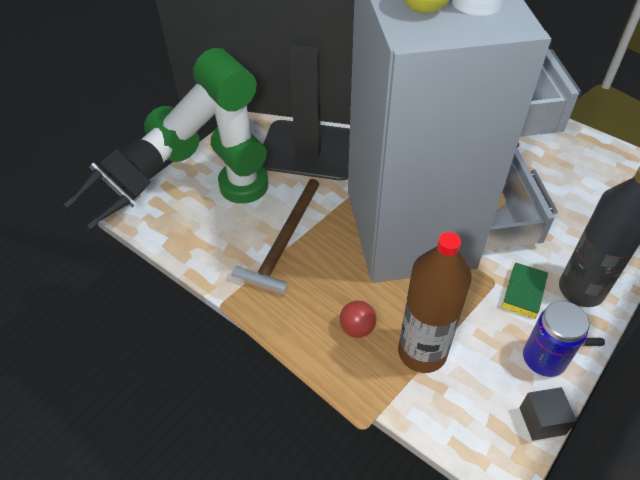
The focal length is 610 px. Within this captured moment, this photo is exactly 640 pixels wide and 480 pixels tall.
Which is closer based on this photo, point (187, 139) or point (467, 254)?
point (467, 254)

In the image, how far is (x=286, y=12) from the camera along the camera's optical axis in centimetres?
115.3

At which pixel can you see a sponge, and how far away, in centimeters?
[525,290], 113.5 centimeters

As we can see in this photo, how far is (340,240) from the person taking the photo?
1.246 m

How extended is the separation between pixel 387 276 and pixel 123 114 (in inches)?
79.60

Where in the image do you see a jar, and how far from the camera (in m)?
(556,338), 0.965 m

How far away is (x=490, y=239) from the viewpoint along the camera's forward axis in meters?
1.178

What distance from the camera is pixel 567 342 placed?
96.4 centimetres

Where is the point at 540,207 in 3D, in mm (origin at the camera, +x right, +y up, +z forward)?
(426, 63, 1179)

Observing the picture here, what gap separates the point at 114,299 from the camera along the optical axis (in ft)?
7.052

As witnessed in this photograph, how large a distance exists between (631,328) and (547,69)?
139.4cm

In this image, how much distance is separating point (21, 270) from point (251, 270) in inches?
56.40

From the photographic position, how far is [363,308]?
106.5cm

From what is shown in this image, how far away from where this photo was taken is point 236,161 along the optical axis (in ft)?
3.988

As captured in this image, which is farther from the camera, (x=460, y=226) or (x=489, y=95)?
(x=460, y=226)

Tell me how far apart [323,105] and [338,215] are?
0.239m

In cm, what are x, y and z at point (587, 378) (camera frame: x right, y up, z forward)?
(46.1, -23.8, 105.1)

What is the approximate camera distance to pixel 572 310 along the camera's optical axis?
0.983 meters

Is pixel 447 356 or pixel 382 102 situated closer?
pixel 382 102
